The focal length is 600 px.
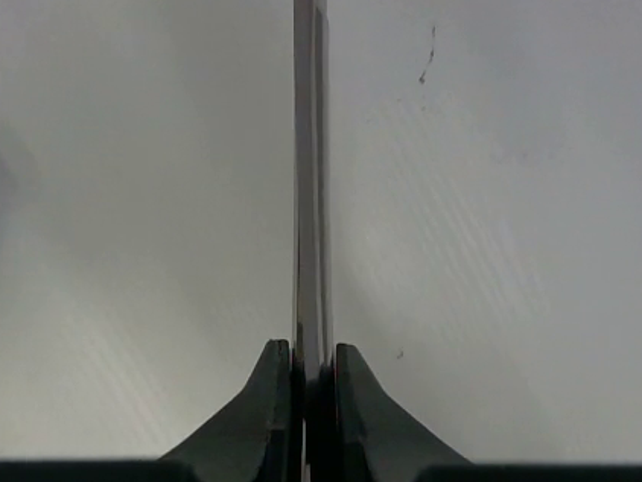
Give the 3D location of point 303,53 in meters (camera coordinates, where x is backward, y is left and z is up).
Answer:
(-0.247, 0.007, 0.075)

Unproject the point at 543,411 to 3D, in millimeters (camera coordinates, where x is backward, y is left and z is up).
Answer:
(-281, -107, -82)

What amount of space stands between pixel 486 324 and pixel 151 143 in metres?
0.167

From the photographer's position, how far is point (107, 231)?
0.830 feet

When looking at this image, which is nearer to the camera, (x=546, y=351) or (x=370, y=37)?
(x=370, y=37)

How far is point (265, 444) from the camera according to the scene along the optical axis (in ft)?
0.276

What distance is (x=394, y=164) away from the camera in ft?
0.843

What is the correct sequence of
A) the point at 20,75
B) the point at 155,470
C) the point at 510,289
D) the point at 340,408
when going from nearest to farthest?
the point at 155,470
the point at 340,408
the point at 20,75
the point at 510,289

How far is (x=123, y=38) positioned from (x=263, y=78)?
0.187 feet

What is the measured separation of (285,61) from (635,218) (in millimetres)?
169

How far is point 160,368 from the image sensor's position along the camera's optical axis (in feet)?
0.867

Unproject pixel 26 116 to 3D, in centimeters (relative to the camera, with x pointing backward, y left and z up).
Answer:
(-24.4, 11.9, 5.0)

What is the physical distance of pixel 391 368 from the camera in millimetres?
272

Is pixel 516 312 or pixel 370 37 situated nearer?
pixel 370 37

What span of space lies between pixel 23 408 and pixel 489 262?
0.220 meters

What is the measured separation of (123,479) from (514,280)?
0.839 ft

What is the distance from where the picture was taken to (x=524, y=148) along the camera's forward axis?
25.9 cm

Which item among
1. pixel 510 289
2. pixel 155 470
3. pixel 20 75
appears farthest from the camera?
pixel 510 289

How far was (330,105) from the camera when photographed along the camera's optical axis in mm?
251

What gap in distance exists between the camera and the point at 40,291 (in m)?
0.255

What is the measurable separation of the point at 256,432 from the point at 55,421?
215mm

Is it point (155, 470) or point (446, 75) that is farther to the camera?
point (446, 75)

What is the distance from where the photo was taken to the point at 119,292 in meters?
0.258
